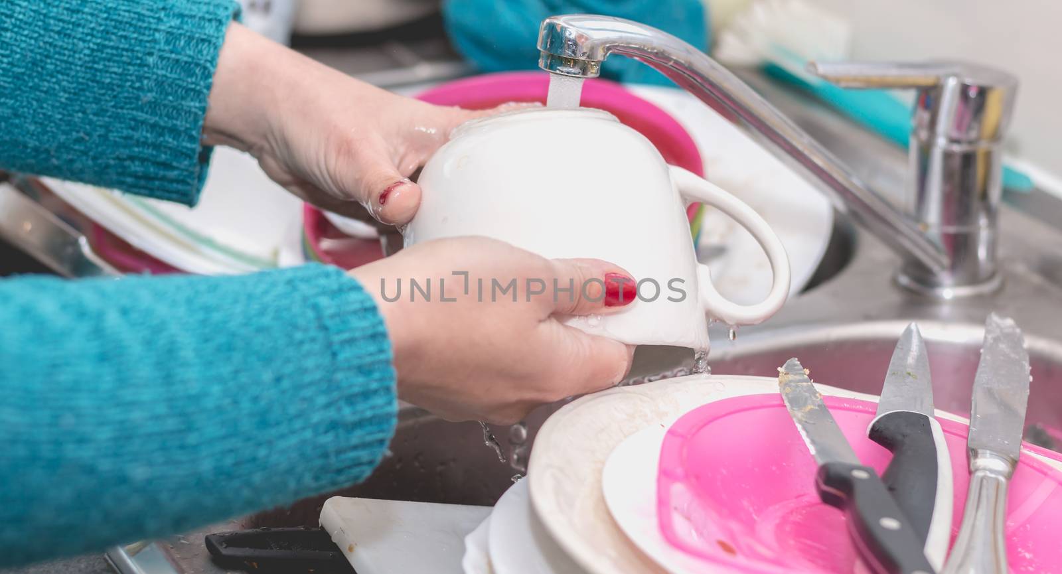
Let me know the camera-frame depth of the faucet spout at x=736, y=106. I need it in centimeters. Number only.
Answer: 67.0
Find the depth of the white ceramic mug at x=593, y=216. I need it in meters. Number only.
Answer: 0.542
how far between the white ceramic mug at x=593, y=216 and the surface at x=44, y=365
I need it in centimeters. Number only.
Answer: 19.5
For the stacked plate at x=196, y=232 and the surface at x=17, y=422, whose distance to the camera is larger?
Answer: stacked plate at x=196, y=232
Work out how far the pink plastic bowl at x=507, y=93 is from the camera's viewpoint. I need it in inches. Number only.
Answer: 31.0
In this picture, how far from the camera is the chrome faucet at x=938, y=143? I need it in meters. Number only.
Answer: 0.739
